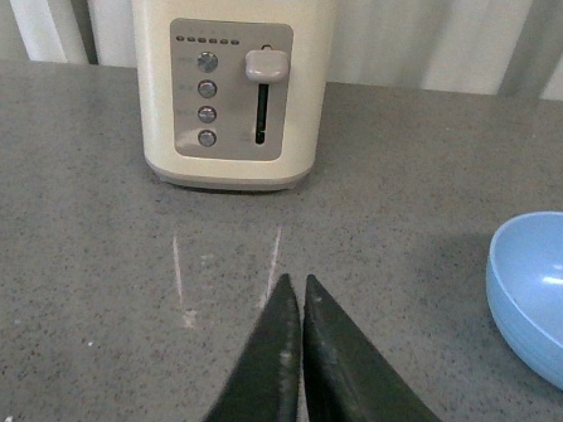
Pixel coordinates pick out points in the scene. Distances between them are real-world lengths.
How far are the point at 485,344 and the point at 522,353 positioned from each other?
3.7cm

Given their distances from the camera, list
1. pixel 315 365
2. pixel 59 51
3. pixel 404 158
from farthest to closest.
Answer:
pixel 59 51 > pixel 404 158 > pixel 315 365

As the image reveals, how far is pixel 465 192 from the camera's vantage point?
1.553ft

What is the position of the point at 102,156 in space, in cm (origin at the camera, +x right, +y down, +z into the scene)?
(-17.3, -5.2, 47.3)

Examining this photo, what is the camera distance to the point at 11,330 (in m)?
0.302

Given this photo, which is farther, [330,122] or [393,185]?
[330,122]

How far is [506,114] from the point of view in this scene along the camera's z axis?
0.624 metres

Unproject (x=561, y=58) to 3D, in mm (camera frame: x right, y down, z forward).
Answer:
(337, -185, 620)

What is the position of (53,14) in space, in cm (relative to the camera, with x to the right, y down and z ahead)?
(-28.1, -24.2, 58.7)

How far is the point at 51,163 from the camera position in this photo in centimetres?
45.6

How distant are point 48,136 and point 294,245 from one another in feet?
0.946

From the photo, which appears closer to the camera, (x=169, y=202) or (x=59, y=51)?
(x=169, y=202)

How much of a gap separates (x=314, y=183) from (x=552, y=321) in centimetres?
21.4

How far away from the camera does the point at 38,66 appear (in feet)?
2.098

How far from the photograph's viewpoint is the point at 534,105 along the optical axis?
65.4 cm

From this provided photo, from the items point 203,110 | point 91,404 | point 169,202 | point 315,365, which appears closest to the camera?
point 315,365

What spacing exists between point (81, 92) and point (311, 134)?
331mm

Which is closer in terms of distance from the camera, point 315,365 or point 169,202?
point 315,365

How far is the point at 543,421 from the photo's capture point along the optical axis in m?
0.291

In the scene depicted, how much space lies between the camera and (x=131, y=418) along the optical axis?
0.873ft

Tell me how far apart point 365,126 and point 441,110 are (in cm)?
11.7

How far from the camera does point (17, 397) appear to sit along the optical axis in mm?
268

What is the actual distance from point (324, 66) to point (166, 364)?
9.22 inches
